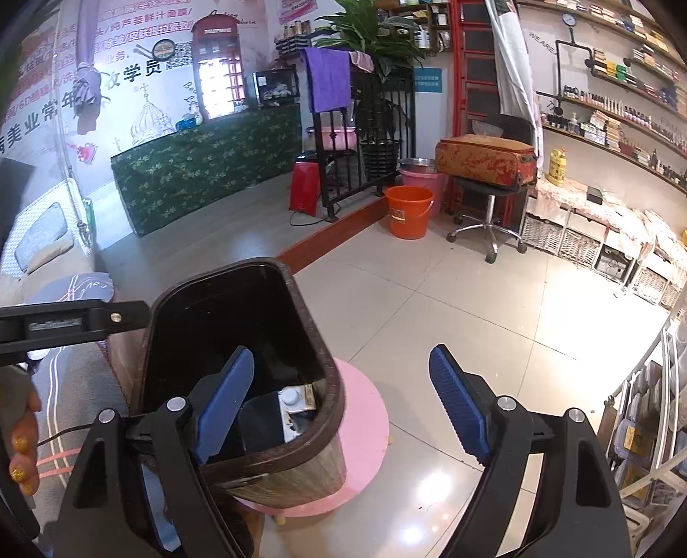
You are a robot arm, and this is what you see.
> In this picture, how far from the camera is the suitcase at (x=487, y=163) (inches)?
41.6 inches from the camera.
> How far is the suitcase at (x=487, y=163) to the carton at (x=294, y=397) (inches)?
They're about 49.0 inches apart.
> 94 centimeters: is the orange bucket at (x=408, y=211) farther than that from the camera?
yes
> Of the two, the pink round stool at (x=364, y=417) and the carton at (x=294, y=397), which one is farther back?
The pink round stool is more distant.
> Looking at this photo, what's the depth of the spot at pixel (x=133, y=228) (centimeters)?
It's about 179.4 centimeters away.
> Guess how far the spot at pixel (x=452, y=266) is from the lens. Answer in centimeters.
129.6 centimeters, roughly.
